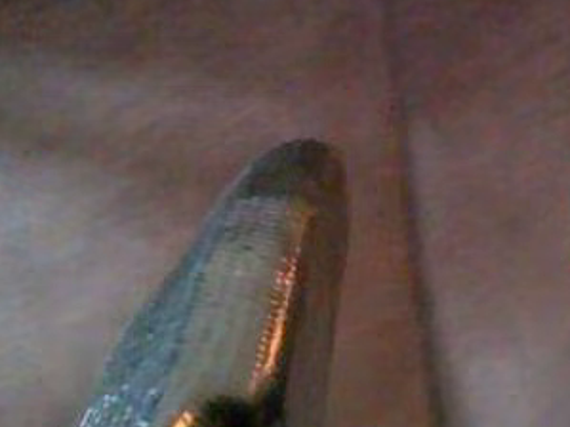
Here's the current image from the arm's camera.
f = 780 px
For this image, determine the depth of the point at (187, 75). (Unit: centimetres)
45.9cm
please estimate depth for the point at (161, 206)
(Unit: centimetres)
40.6cm
Please report how much more distance separates the camera from the point at (405, 412) than from the point at (267, 189). (Unit: centimetres)
25.0cm
What's the distance to the point at (77, 58) from the camera position? (Unit: centimetres)
49.0cm
how far away is the point at (44, 403) from the camera in this shot
(Unit: centimetres)
36.3cm
